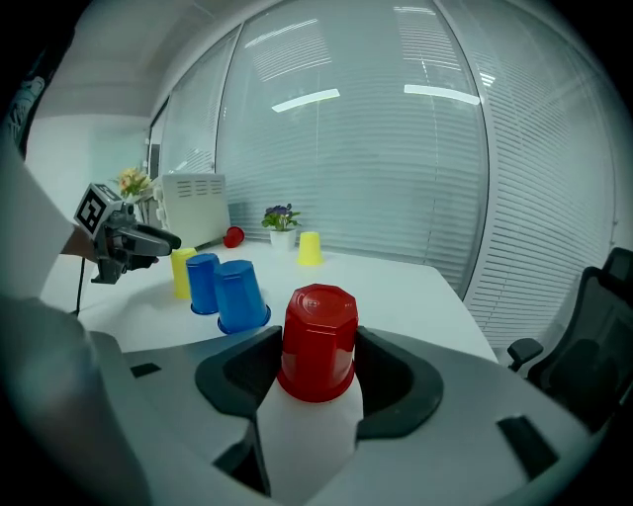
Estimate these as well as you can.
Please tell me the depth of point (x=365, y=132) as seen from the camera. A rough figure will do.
37 centimeters.
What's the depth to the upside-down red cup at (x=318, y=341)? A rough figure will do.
8 centimeters.
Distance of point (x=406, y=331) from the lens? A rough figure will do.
17 centimeters.
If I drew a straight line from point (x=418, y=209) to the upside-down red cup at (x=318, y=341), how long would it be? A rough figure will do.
45 centimeters.
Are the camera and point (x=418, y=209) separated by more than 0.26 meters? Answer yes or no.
Yes.
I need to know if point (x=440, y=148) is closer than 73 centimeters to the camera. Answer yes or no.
Yes.
